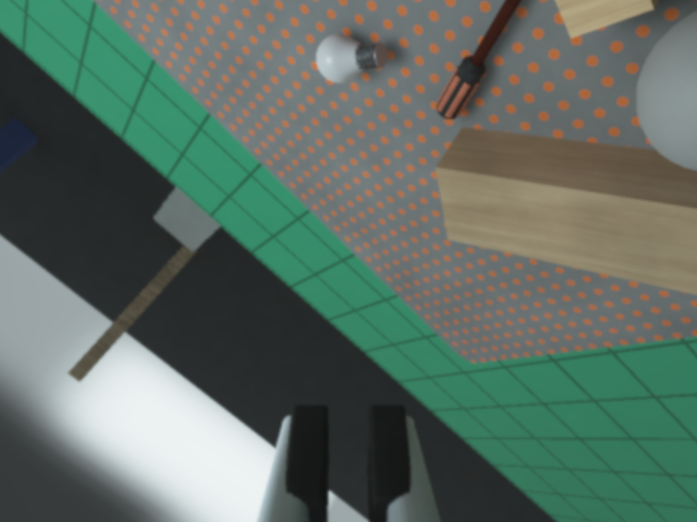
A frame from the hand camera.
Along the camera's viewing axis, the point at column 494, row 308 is 48.1 centimeters out.
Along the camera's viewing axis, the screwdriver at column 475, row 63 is 31.2 centimeters out.
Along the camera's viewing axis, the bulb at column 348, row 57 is 34.0 centimeters out.
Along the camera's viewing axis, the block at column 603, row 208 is 30.1 centimeters out.
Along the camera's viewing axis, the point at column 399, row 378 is 67.6 centimeters out.
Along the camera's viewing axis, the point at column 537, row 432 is 60.0 centimeters out.
